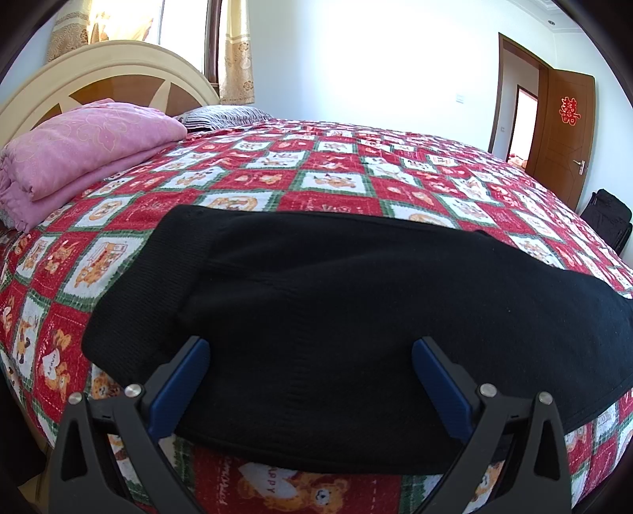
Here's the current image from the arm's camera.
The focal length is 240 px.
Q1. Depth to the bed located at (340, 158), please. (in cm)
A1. 41.2

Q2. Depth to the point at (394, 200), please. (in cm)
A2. 24.8

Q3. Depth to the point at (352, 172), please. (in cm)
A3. 32.6

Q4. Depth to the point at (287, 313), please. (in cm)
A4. 11.2

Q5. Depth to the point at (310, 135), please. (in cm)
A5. 60.6

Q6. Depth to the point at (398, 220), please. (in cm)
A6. 16.1

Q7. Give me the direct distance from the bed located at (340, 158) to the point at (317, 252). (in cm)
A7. 34.1

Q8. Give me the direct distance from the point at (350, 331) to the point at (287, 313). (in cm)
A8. 3.1

